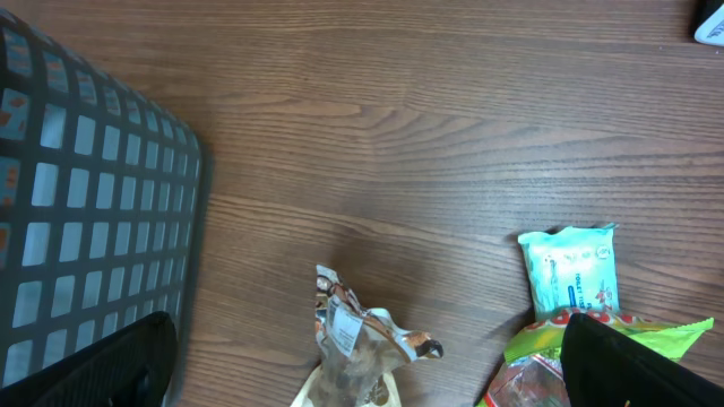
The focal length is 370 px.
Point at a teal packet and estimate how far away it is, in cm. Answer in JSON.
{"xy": [570, 266], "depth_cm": 32.4}
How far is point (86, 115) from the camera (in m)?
0.24
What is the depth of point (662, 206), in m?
0.34
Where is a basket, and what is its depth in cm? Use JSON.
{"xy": [78, 204], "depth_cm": 24.1}
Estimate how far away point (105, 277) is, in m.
0.27
